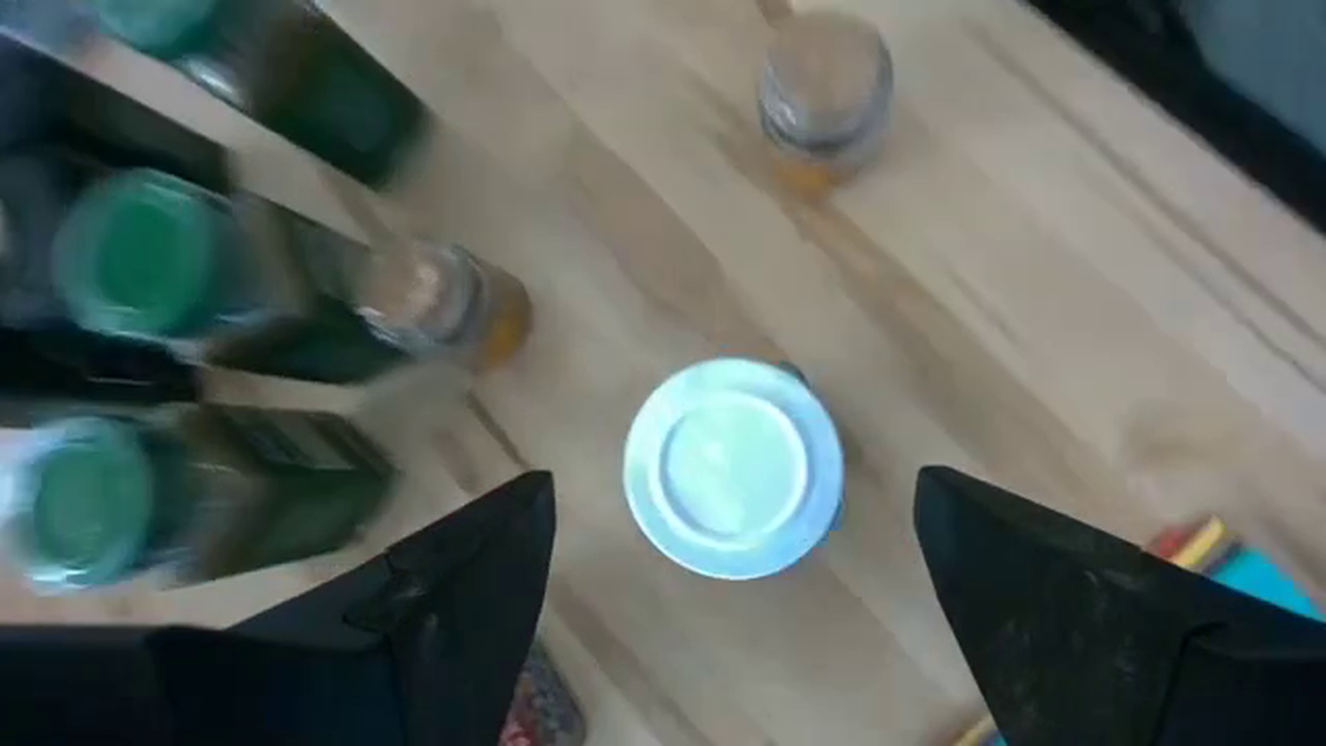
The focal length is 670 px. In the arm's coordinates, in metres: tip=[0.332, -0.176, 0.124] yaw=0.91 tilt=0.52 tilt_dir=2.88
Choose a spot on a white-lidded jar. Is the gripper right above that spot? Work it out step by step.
White-lidded jar: at (730, 465)
Spot straight below the gripper: (759, 487)
Offset right in the image ~ -0.006 m
Offset up in the image ~ 0.005 m
Image right, in the arm's axes = (cos(yaw), sin(yaw)) = (cos(0.91), sin(0.91)) = (0.614, 0.790)
Image up, in the arm's axes = (-sin(yaw), cos(yaw)) = (-0.790, 0.614)
Move = offset right * image right + offset up * image up = -0.006 * (0.614, 0.790) + 0.005 * (-0.790, 0.614) = (-0.008, -0.002) m
Target = tip + move = (0.332, -0.176) + (-0.008, -0.002) = (0.324, -0.178) m
Distance to move = sqrt((-0.008)**2 + (-0.002)**2) = 0.008 m
Lined up (within 0.02 m)? 0.008 < 0.02, so yes
